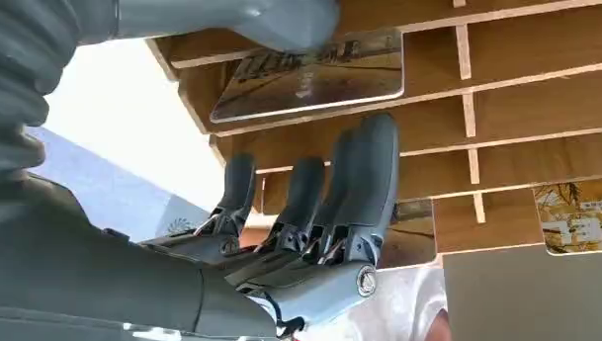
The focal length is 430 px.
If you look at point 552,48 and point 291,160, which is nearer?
point 552,48

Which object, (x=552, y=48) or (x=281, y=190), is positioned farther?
(x=281, y=190)

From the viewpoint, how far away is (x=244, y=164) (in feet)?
0.586

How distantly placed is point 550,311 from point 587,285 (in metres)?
0.034

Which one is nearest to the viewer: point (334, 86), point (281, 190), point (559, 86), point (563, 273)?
point (334, 86)

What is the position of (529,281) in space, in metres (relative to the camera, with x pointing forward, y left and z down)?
(0.301, -0.169, 0.082)

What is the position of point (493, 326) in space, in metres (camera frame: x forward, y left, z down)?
(0.291, -0.137, 0.111)

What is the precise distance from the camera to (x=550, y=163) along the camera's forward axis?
16.5 centimetres

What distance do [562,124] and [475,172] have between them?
0.037 m

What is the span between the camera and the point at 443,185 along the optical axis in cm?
17.7

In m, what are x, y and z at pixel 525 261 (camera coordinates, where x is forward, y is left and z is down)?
(0.310, -0.170, 0.069)

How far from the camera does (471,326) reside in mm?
296

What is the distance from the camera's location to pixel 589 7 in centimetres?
13.7

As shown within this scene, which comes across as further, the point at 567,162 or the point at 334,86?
the point at 567,162

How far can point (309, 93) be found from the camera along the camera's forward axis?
11.9 centimetres

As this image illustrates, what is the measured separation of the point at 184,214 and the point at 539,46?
1462 mm

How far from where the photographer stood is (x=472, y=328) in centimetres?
29.5

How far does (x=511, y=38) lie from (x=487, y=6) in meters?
0.028

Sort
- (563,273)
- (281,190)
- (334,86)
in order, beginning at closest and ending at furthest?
(334,86) → (281,190) → (563,273)

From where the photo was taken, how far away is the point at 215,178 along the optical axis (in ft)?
1.539

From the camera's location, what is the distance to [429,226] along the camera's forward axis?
171 millimetres

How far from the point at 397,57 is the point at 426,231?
0.261ft

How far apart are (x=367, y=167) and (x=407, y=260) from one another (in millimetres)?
48
